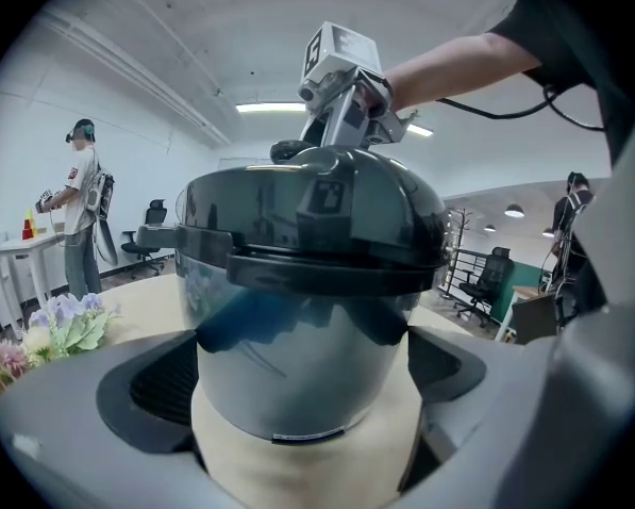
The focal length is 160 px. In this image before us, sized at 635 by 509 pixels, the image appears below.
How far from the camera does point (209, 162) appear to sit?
10.874 ft

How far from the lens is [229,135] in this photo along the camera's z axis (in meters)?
3.318

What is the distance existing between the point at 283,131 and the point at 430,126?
3.556m

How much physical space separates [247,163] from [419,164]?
14.344 ft

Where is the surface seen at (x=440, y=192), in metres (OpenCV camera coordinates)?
(3.261, -1.649, 3.500)

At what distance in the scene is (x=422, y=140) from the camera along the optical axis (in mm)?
3226

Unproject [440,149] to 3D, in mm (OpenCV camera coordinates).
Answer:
(3310, -2809, 3239)

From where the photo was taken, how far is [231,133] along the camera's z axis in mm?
3306

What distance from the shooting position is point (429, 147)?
3266mm

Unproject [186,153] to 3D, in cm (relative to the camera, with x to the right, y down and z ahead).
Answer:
(-280.5, -219.4, 252.5)

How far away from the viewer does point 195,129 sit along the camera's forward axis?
8.266ft

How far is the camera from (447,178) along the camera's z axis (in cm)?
327.4

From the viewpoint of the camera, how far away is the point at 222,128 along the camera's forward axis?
3239 mm

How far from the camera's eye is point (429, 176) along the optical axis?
11.457ft
